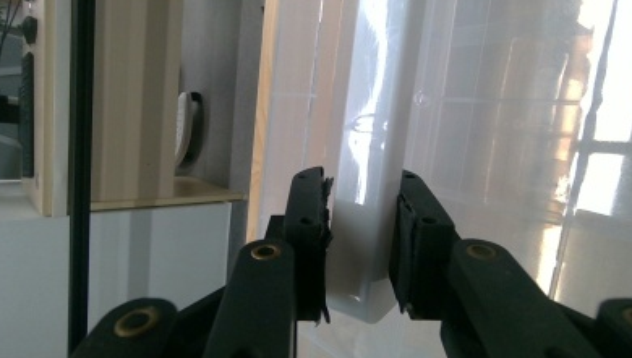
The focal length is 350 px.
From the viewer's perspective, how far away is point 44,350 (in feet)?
3.89

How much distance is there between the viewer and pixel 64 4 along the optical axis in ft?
3.58

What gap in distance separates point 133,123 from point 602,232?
4.511ft

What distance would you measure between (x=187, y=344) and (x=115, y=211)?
137.8cm

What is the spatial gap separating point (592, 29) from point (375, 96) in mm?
223

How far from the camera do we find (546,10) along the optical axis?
0.24 m

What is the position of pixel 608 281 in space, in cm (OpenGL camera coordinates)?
(18.7, -6.5, -22.2)

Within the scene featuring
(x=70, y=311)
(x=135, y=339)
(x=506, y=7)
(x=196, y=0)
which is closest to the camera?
(x=135, y=339)

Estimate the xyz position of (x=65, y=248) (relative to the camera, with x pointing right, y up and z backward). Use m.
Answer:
(-0.835, -0.233, -1.171)

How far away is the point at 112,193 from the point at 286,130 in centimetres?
107.4

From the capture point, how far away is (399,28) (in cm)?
8.9

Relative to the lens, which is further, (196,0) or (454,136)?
(196,0)

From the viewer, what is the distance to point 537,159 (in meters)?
0.25

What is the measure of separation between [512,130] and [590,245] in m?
0.09

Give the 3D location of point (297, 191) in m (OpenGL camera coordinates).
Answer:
(-0.006, -0.004, -0.105)

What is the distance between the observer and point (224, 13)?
171.4cm

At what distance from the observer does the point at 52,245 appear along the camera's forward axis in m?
1.15

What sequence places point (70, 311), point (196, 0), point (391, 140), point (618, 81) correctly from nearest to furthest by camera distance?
point (391, 140) → point (618, 81) → point (70, 311) → point (196, 0)

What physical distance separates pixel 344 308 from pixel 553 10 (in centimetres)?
26.0

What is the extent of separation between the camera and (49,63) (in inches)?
42.57

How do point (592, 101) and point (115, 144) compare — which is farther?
point (115, 144)

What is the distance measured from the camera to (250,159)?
158.3 centimetres
